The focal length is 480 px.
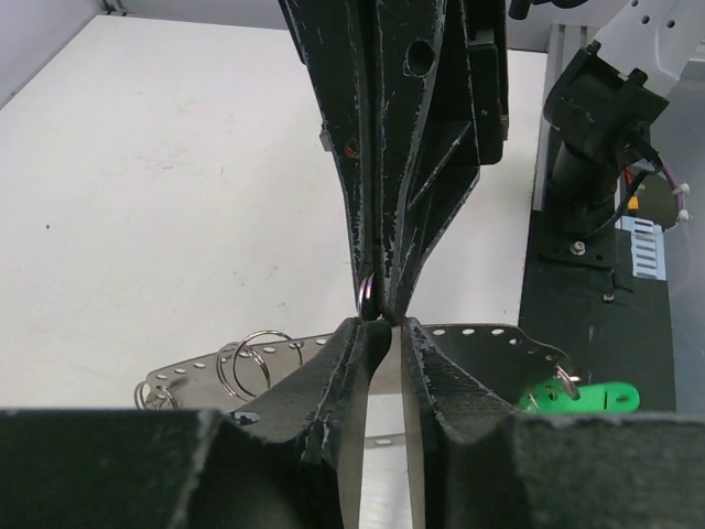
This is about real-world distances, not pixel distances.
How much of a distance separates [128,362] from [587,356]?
0.402 metres

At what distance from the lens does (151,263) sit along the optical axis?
49.7cm

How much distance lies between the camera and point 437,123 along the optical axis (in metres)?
0.173

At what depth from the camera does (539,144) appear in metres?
0.531

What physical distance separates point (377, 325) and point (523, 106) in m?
0.514

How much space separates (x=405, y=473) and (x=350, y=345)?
0.284 metres

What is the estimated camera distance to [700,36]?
13.26 inches

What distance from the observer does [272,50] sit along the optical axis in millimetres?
682

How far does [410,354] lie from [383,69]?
0.084 metres

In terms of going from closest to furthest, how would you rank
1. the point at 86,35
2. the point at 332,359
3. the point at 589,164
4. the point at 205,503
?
the point at 205,503 → the point at 332,359 → the point at 589,164 → the point at 86,35

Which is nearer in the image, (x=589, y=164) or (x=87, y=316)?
(x=589, y=164)

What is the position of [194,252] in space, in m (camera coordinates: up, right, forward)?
(0.012, -0.159, 0.499)

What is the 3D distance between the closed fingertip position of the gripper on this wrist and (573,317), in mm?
323

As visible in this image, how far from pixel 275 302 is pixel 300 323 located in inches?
1.32

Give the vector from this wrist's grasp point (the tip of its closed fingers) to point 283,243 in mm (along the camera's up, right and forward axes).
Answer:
(41, -79, 345)

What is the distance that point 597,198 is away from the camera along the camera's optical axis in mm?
451

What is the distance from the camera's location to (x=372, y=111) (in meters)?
0.146

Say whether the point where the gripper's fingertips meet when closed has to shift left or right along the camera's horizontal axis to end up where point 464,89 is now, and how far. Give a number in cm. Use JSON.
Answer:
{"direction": "right", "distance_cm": 2.9}

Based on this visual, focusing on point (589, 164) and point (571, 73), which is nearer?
point (571, 73)

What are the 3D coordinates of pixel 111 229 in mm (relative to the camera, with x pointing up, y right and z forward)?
(37, -255, 528)

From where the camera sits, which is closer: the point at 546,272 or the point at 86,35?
the point at 546,272

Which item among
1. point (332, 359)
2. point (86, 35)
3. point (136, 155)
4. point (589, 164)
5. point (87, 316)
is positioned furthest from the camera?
point (86, 35)

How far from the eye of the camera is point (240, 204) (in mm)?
528

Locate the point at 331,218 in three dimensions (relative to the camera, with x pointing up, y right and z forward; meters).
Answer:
(0.047, -0.021, 0.503)

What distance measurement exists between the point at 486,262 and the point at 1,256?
19.75 inches

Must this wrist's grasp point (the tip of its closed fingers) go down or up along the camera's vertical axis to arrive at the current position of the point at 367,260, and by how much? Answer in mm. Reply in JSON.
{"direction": "up", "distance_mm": 21}

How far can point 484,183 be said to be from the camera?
0.507m
